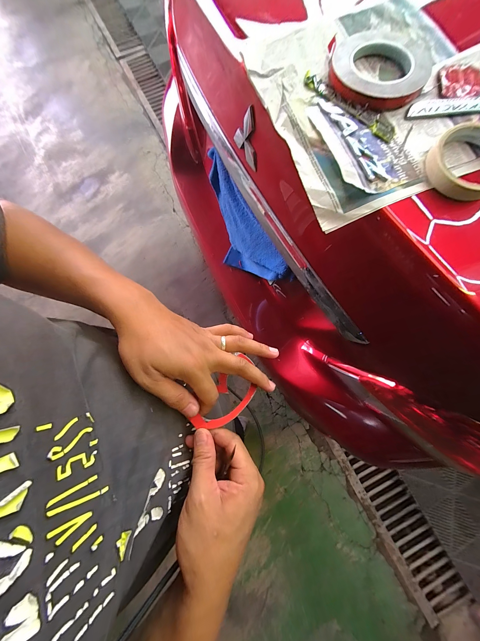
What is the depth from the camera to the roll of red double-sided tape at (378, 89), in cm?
30.4
